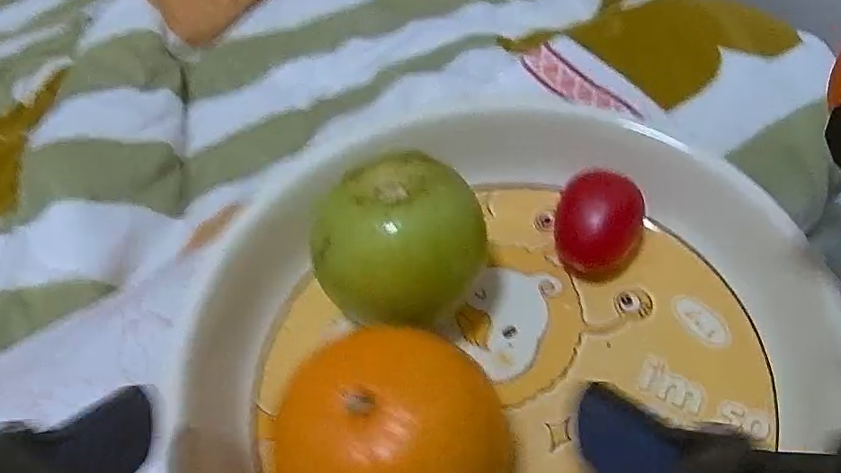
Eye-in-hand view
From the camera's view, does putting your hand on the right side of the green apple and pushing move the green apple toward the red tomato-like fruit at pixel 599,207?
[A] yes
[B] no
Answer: B
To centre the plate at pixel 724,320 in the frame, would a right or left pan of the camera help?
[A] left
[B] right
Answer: B
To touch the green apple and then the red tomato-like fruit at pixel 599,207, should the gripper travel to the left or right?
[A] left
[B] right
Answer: B
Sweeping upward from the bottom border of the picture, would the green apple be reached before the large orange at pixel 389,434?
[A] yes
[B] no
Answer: B
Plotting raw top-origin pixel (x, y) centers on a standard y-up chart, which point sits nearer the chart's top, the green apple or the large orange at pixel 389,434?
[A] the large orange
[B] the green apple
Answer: A
